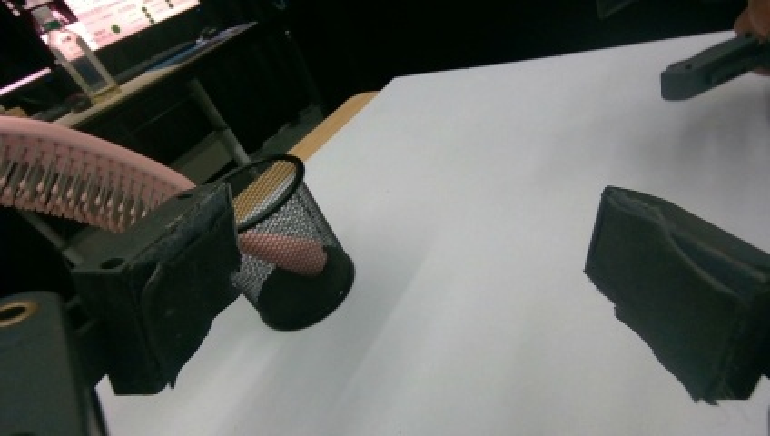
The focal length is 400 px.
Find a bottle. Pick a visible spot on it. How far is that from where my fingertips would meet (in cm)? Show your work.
Where the fingertips would meet: at (420, 225), depth: about 11.2 cm
Bottle: at (75, 59), depth: about 108.5 cm
Ahead = object depth - fingertip depth = 108.5 - 11.2 = 97.3 cm
Right of the fingertips: about -86.9 cm
Down from the fingertips: about -44.4 cm
Distance = sqrt(ahead^2 + right^2 + down^2) = sqrt(97.3^2 + (-86.9)^2 + (-44.4)^2) = 137.8 cm
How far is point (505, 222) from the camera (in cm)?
29.9
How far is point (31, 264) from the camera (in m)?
1.292
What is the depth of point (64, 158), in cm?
16.1
